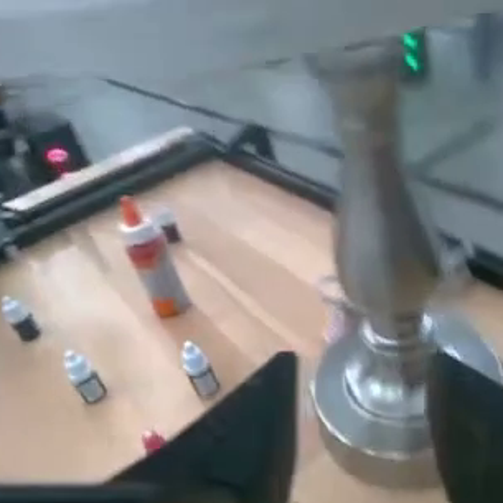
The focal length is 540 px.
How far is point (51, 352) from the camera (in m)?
0.51
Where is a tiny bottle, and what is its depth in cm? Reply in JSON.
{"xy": [84, 380], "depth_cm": 43.0}
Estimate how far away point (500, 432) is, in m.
0.08
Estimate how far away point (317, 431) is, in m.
0.38
